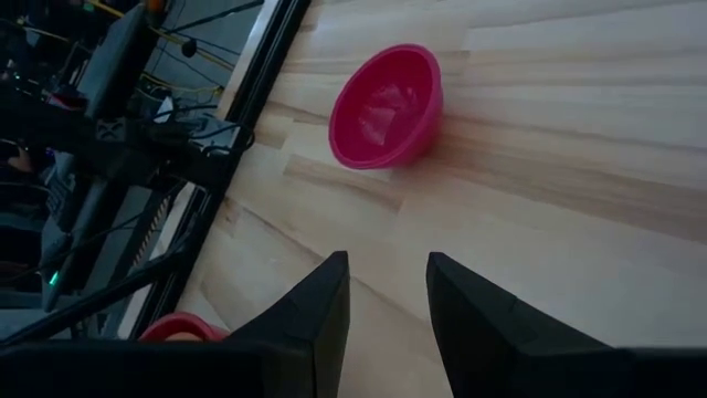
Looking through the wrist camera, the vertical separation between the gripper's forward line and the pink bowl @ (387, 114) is 0.013 m up.
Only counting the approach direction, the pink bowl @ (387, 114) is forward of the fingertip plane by 0.250 m.
